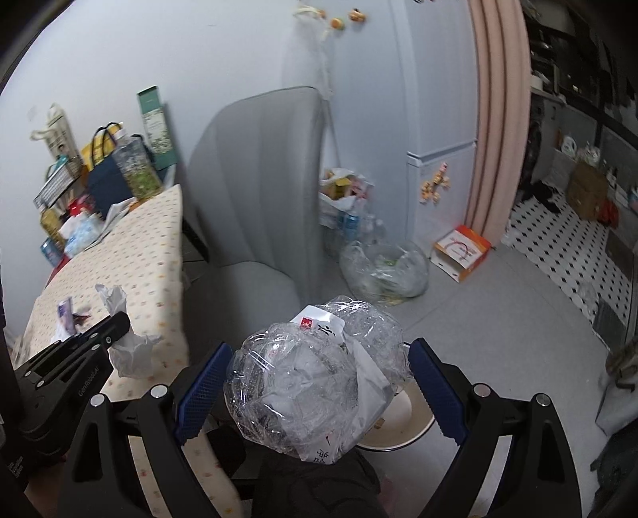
Operator: How far away from the viewer does the plastic wad at pixel column 307, row 382 sit (cm)? Roughly is fine. Tell me briefly.
Robot: About 10 cm.
Operator: Is the spot at column 293, row 185 nearer the camera than the spot at column 379, row 93 is?
Robot: yes
Operator: In the actual world, the plastic wad at pixel column 307, row 382 is how far from the spot at column 349, row 227 (cm)? Roughly is fine. Tell me briefly.
Robot: 95 cm
Operator: What is the distance between the camera and the spot at column 349, row 227 (cm)? Roughly is fine. Tell me briefly.
Robot: Roughly 100 cm from the viewpoint.
Operator: From the camera, how far is the spot at column 211, row 328 (cm)? Roughly is fine. Answer in a sentence.
Robot: The spot at column 211, row 328 sits about 58 cm away.
Operator: Estimate the distance from the camera to the spot at column 230, row 123. [cm] Roughly is fine. Tell me briefly.
Robot: Around 51 cm.
